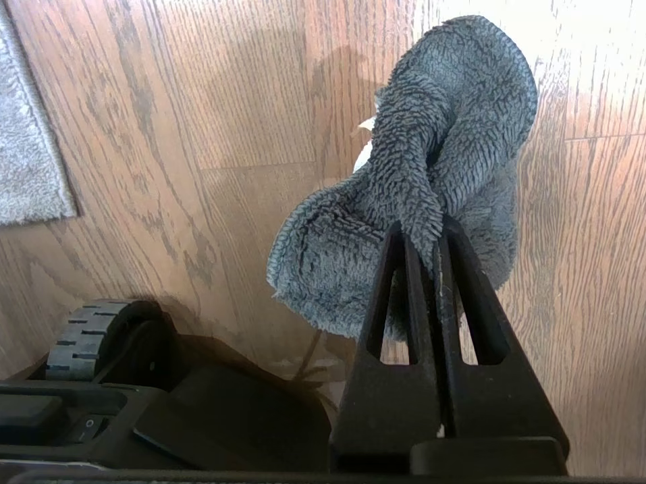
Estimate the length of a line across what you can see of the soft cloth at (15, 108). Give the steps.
True size ≈ 19.2 cm
Edges: (15, 34), (15, 222)
Size in the image = 222 - 34 = 188 px
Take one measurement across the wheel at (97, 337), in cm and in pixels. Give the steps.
True size ≈ 6.3 cm
Edges: (74, 310), (113, 355)
Size in the image = sqrt((113 - 74)^2 + (355 - 310)^2) = 60 px
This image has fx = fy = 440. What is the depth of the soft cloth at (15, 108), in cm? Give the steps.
Depth = focal length * true size / size in the image = 440 * 19.2 / 188 = 44.9 cm
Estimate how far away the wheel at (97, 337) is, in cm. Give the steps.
Depth = focal length * true size / size in the image = 440 * 6.3 / 60 = 46.2 cm
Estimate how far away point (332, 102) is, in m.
0.435
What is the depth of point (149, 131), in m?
0.453
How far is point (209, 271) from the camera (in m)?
0.517
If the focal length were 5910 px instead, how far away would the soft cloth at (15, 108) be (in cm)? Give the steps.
Depth = focal length * true size / size in the image = 5910 * 19.2 / 188 = 603.6 cm
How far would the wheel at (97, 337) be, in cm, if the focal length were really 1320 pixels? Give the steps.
Depth = focal length * true size / size in the image = 1320 * 6.3 / 60 = 138.6 cm
